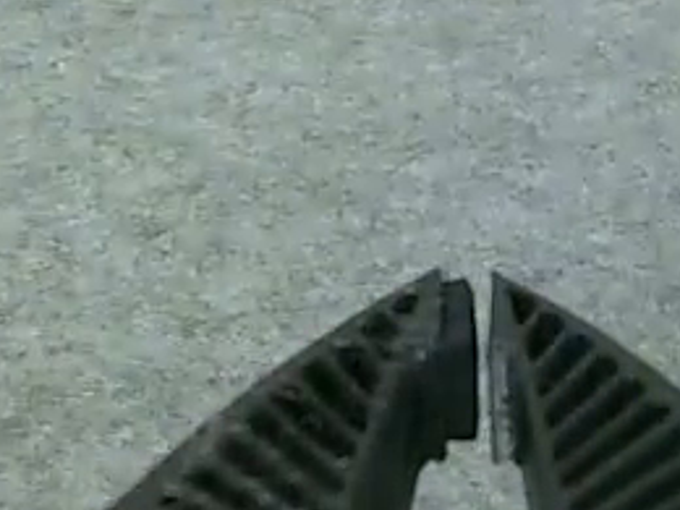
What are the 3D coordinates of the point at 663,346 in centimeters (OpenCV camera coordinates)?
(9.0, 2.6, 32.5)

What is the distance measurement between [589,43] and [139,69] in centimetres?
15.1

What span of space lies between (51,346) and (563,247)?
5.70 inches

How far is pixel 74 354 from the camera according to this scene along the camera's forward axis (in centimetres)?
32.6

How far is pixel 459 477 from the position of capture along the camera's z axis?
301 mm

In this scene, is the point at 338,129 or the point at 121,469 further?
the point at 338,129

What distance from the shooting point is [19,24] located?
0.41 metres

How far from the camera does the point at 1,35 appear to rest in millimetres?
402

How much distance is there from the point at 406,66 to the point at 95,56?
0.330 ft

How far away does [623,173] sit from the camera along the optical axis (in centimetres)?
36.5

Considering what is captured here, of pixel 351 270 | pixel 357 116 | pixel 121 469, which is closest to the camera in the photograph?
pixel 121 469

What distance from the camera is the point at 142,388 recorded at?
0.32 m

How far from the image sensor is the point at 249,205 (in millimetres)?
357

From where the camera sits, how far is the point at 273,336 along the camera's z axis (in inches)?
12.94

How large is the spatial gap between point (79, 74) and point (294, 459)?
30.4 centimetres

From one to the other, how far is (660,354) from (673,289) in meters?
0.02

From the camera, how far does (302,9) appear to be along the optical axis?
16.24 inches

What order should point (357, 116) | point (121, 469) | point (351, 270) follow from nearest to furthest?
1. point (121, 469)
2. point (351, 270)
3. point (357, 116)

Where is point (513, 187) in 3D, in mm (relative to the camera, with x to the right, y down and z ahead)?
(53, -21, 362)

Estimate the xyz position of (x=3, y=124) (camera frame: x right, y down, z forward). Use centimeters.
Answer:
(-10.1, -4.0, 37.8)

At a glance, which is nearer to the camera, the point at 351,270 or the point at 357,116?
the point at 351,270
